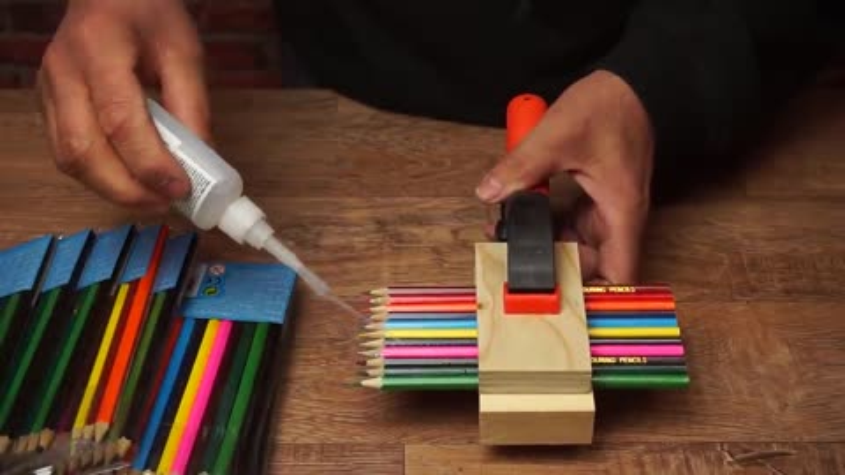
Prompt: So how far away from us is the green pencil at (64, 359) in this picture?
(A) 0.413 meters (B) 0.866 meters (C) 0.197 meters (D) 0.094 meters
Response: B

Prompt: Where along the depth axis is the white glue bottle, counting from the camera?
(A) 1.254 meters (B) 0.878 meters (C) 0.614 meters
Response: B

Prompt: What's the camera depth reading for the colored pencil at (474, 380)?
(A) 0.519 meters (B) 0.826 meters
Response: B

